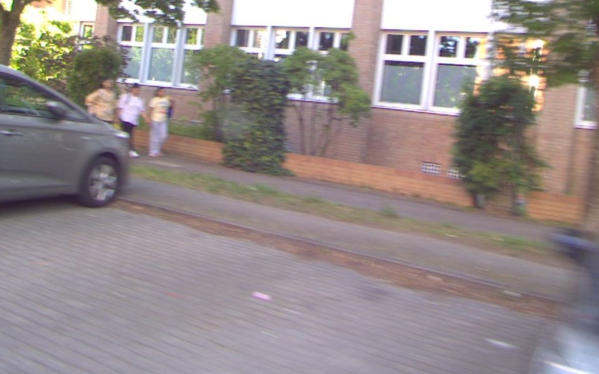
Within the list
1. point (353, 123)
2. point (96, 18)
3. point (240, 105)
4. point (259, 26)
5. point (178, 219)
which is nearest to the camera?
point (178, 219)

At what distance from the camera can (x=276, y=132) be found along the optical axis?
13.8 meters

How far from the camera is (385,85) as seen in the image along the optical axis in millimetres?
18123

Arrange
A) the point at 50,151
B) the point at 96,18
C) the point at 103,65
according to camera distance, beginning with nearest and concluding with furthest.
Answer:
1. the point at 50,151
2. the point at 103,65
3. the point at 96,18

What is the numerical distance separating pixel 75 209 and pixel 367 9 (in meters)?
12.1

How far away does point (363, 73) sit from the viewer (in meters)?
17.7

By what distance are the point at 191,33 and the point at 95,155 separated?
1727cm

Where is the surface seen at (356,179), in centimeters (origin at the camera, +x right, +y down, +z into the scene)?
(118, -16, 1302)

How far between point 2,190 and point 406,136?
41.0 ft

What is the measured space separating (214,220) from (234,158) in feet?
21.3

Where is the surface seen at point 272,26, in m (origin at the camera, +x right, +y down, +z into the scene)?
(-0.87, -4.95, 19.79)

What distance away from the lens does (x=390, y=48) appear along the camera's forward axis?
21.2 metres

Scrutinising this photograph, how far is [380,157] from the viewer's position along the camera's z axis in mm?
17908

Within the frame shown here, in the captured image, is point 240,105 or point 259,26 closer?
point 240,105

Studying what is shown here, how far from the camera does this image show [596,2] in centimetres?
638

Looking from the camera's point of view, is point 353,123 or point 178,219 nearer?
point 178,219

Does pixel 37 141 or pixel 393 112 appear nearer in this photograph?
pixel 37 141

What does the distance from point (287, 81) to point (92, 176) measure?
680 cm

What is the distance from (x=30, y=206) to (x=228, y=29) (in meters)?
14.0

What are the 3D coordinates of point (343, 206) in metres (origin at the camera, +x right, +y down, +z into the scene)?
(0.69, 0.28, 9.81)

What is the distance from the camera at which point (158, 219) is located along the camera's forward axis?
24.8ft

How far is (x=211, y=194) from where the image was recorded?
31.3ft

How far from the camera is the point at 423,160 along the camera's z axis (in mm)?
17228
